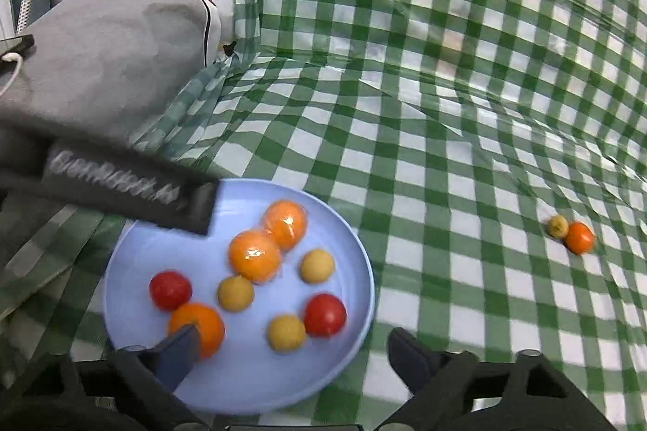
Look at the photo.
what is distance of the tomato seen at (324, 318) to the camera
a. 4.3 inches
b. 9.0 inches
b
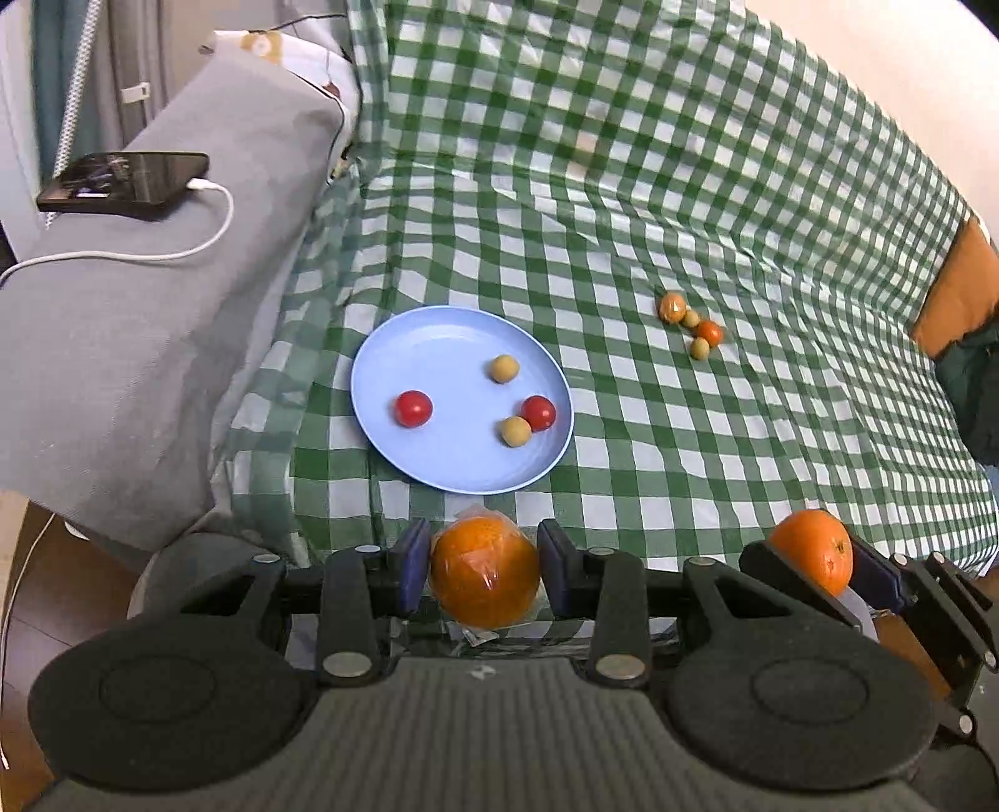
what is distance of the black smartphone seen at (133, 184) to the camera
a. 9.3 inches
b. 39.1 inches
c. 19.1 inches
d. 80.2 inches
a
